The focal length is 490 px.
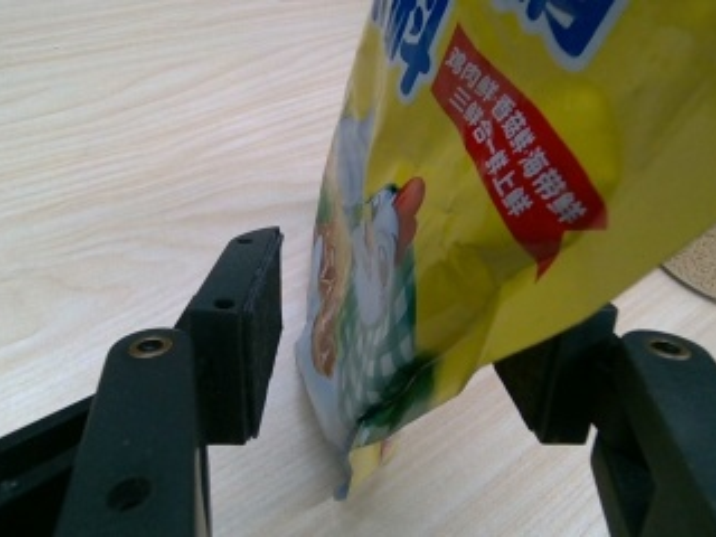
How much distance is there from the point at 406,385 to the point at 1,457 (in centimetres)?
6.0

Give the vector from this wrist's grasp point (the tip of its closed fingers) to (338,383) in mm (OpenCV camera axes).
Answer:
(-12, 26, 7)

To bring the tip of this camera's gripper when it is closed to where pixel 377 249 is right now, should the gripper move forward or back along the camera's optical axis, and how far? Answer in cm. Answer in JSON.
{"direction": "back", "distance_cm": 2.3}

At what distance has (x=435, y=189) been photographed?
0.08 metres

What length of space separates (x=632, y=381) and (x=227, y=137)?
223 mm

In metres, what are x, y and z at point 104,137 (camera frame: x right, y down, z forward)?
(-0.123, -0.064, 0.232)

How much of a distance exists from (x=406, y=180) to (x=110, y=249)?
14.8 centimetres

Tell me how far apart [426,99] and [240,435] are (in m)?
0.07

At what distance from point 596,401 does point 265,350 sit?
0.06 m

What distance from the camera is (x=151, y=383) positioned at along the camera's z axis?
0.07 metres

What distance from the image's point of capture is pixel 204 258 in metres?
0.20

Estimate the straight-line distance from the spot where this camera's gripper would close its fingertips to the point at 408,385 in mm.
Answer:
32

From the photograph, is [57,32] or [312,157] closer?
[312,157]

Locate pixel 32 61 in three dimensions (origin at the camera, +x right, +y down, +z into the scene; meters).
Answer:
(-0.179, -0.114, 0.261)

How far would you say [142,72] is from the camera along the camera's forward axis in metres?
0.27

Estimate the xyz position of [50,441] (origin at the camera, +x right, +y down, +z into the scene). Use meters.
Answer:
(-0.043, 0.024, 0.066)

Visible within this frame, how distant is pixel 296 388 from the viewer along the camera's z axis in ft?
0.56

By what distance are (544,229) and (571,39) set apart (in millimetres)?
22

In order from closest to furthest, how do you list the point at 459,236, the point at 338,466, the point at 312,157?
the point at 459,236 < the point at 338,466 < the point at 312,157

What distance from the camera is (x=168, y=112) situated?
9.89 inches

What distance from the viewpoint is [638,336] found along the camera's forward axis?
76mm

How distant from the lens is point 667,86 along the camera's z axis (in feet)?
0.15

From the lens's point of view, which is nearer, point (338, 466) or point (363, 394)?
point (363, 394)

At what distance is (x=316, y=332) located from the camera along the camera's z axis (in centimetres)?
15.2

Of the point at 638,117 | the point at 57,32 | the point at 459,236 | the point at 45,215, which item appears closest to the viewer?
the point at 638,117

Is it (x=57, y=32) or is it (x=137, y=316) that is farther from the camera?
(x=57, y=32)

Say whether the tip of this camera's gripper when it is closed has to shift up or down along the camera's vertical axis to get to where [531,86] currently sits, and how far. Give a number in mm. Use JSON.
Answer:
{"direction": "up", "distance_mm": 26}
